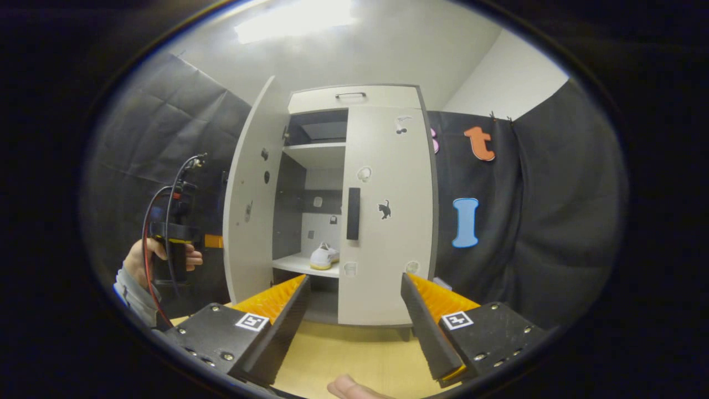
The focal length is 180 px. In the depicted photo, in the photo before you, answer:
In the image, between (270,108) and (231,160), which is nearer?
(270,108)

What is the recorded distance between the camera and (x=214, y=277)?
0.629 metres

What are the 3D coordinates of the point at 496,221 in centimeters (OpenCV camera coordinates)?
(83.2, 12.5, 80.2)

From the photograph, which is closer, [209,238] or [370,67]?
[209,238]

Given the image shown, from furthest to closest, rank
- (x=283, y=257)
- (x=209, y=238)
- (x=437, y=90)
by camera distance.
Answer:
1. (x=437, y=90)
2. (x=283, y=257)
3. (x=209, y=238)

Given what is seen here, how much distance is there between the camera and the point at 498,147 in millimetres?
818

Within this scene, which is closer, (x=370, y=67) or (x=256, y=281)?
(x=256, y=281)

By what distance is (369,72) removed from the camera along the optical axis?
1.480m

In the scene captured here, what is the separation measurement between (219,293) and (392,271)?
0.921 metres

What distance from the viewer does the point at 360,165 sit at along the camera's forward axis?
19.02 inches

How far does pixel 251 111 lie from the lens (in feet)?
1.164

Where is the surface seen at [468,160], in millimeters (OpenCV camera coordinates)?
(684, -292, 887)

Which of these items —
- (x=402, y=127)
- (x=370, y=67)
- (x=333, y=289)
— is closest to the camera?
(x=402, y=127)

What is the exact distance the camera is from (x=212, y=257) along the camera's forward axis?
25.65 inches

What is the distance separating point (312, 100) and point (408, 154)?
0.425 meters

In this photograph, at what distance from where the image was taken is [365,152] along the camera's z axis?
19.15 inches

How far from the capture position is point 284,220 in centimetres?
63.4

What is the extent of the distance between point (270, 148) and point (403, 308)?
66.4cm

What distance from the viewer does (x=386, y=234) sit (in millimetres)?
451

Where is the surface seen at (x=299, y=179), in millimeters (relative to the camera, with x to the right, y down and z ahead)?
(-243, -116, 747)

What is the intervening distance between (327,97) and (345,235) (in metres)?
0.549

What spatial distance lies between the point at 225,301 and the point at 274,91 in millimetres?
1155

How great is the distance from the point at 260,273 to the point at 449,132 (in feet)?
4.132
